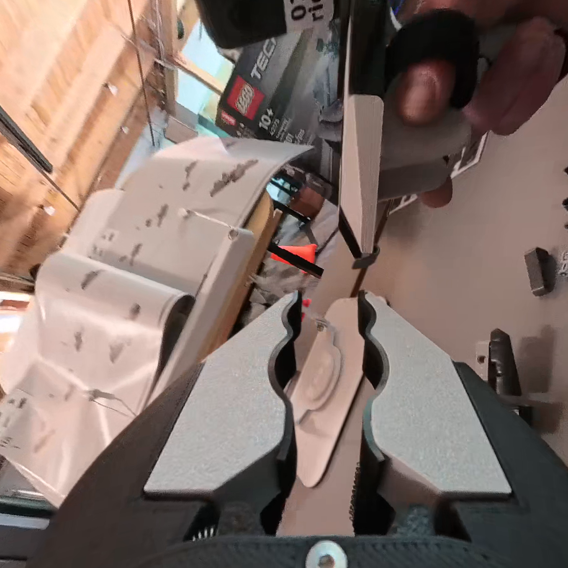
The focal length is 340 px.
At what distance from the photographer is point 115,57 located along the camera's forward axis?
18.569 feet

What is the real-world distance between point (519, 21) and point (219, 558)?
0.793 ft

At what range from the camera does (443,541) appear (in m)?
0.043

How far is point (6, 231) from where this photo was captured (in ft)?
16.716

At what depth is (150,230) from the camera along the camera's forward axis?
42.4 cm

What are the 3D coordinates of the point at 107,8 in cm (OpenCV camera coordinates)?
(-227.5, -359.7, 549.5)

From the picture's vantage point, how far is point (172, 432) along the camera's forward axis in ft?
0.243

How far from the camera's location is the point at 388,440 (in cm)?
6.5

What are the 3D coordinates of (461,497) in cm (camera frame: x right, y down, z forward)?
(3.3, 3.9, 5.3)

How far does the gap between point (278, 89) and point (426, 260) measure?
34.5 cm

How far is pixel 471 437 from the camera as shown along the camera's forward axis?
64 millimetres

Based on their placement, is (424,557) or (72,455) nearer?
(424,557)

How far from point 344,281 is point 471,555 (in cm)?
47.9

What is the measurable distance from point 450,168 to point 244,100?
0.302 m

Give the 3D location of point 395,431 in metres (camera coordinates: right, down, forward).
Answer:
(0.025, 0.032, 0.067)

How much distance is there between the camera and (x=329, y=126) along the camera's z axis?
54.6 centimetres

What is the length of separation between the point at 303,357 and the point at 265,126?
1.124 feet

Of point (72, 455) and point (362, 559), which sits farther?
point (72, 455)

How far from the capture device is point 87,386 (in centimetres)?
36.5

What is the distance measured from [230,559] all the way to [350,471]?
0.285 metres
